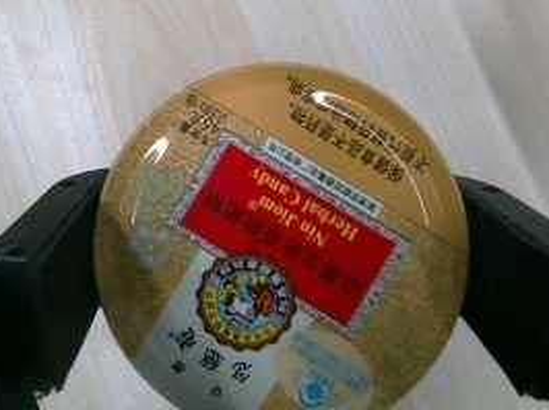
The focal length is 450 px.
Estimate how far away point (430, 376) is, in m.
0.133
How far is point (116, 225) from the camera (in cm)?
8.1
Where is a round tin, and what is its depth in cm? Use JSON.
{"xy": [279, 250], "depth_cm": 7.9}
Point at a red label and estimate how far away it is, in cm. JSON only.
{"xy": [254, 213], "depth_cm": 7.9}
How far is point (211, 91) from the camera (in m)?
0.081
